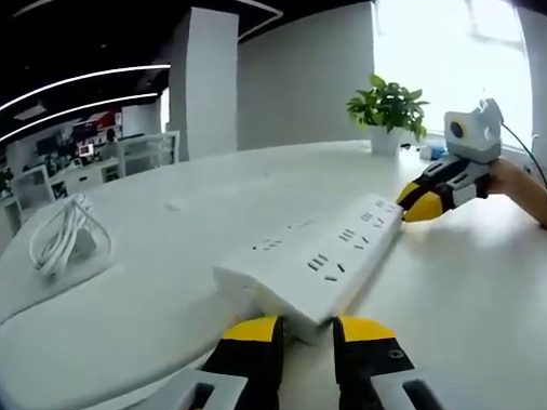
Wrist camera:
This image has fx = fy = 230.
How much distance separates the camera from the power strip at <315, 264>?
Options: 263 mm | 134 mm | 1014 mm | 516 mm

134 mm

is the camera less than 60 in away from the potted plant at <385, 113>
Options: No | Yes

Yes

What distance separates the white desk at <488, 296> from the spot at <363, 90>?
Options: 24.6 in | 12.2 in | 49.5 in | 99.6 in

99.6 in

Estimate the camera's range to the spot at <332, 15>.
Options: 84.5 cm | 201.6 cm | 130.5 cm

201.6 cm

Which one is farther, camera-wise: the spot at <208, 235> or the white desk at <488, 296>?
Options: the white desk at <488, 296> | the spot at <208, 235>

the spot at <208, 235>

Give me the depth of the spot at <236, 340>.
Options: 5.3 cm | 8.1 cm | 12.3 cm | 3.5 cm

8.1 cm

